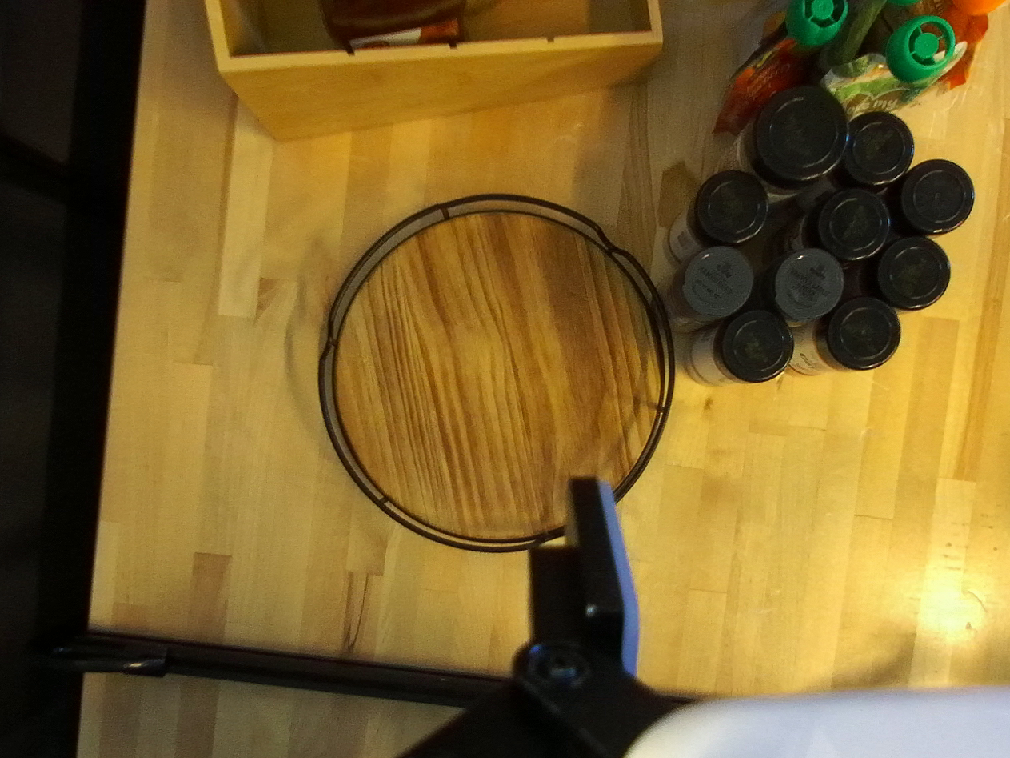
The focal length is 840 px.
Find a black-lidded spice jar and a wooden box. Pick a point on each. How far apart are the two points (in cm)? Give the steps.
Black-lidded spice jar: pixel (743, 346), depth ≈ 49.9 cm
Wooden box: pixel (545, 49), depth ≈ 51.6 cm
Offset across the image ≈ 21.9 cm
Depth offset = 51.6 - 49.9 = 1.7 cm
Total distance = √(offset across the image² + depth offset²) = √(21.9² + 1.7²) = 22.0 cm
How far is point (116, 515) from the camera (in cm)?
62.2
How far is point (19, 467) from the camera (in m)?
0.751
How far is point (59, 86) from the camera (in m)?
0.774
